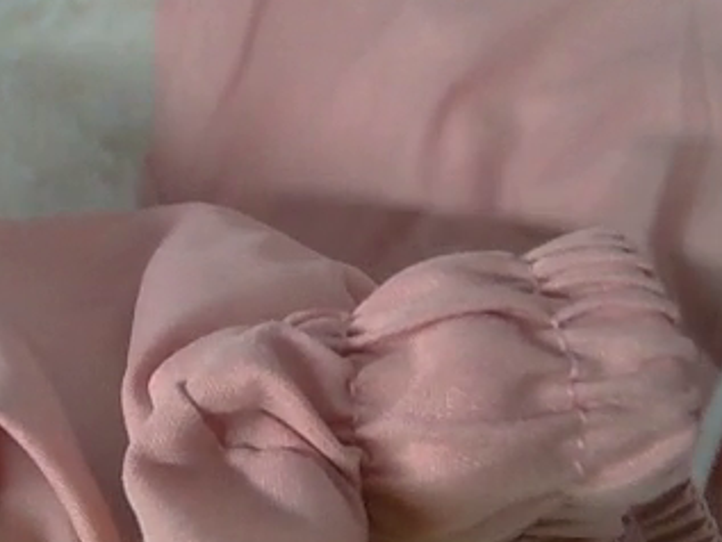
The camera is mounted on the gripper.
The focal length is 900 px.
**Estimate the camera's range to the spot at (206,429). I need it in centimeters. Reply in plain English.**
Along the camera's viewing axis, the spot at (206,429) is 7.8 cm out.

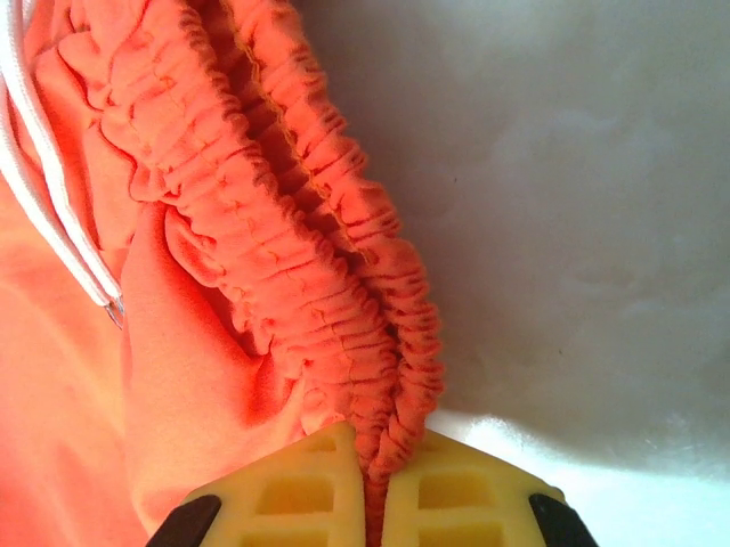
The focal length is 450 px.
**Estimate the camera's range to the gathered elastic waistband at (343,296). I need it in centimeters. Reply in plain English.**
Along the camera's viewing axis, the gathered elastic waistband at (343,296) is 8.0 cm out.

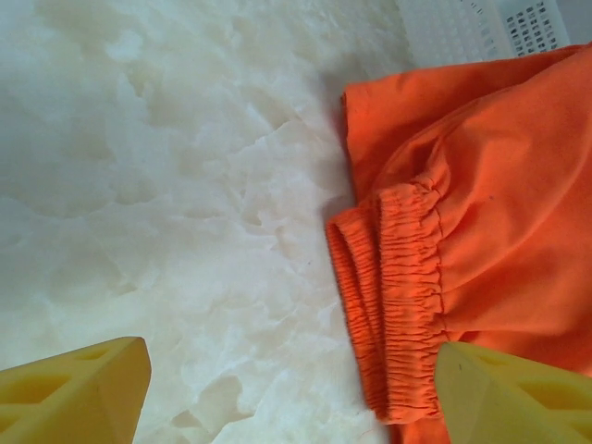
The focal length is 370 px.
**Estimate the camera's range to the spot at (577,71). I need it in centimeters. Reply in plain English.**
Along the camera's viewing axis, the spot at (577,71) is 23.2 cm out.

